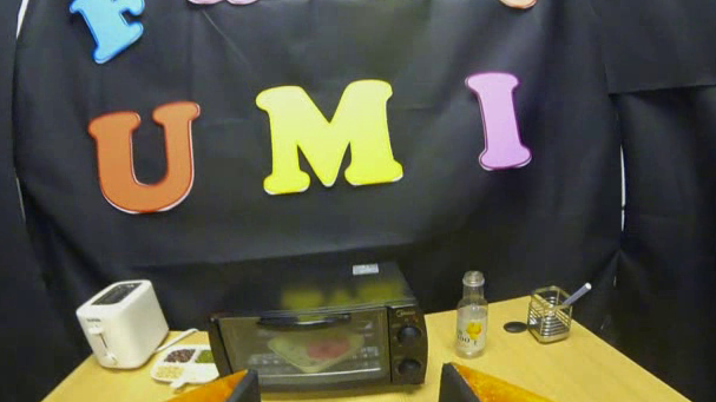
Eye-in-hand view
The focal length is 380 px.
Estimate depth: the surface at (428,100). 93.2 cm or so.
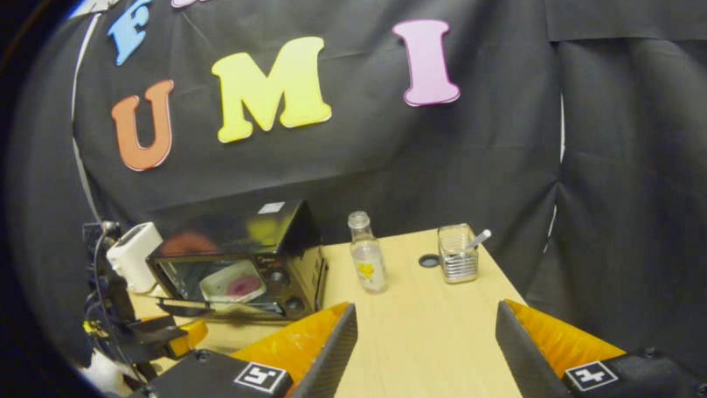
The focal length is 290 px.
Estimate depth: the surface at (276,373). 7.7 cm or so.
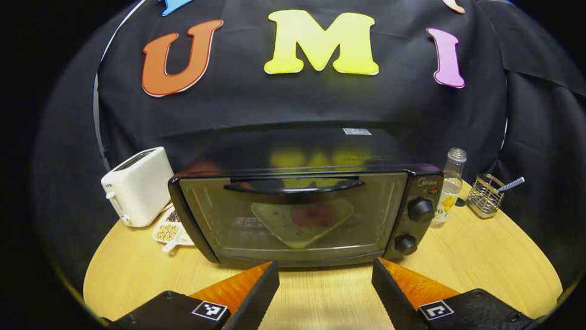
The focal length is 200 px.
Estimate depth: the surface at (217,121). 52.9 cm or so.
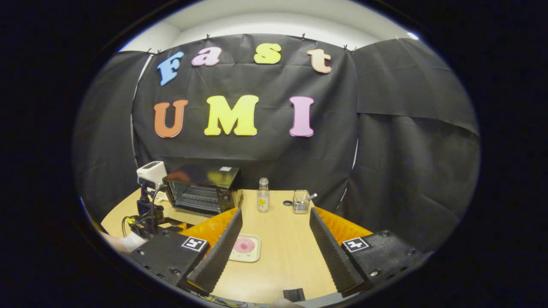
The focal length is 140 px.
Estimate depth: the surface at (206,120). 79.4 cm or so.
